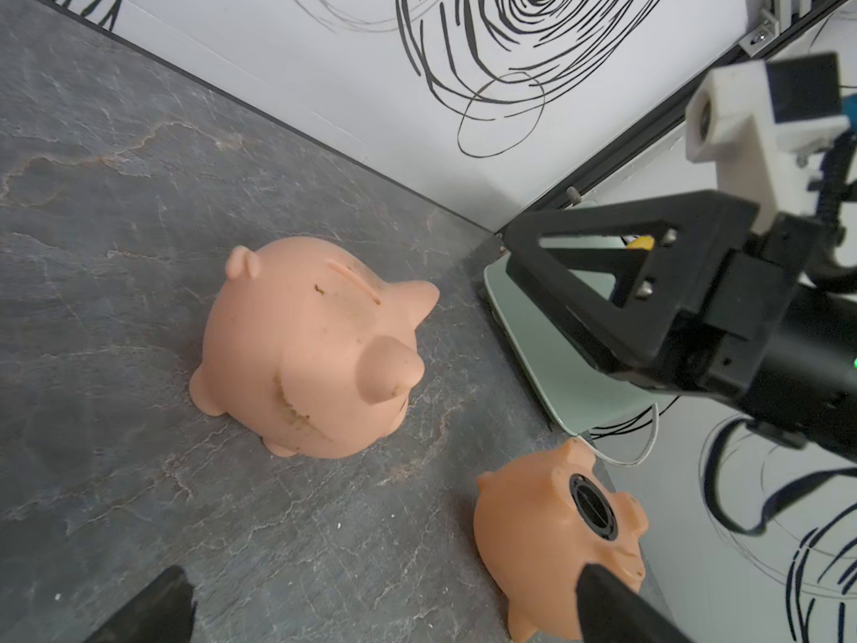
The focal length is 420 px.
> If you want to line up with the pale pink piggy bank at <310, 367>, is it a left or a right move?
In this image, the pale pink piggy bank at <310, 367> sits on the gripper's left.
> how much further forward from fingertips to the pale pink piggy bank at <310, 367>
The gripper's remaining advance to be level with the pale pink piggy bank at <310, 367> is 0.096 m.
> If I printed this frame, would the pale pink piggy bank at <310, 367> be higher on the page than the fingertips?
Yes.
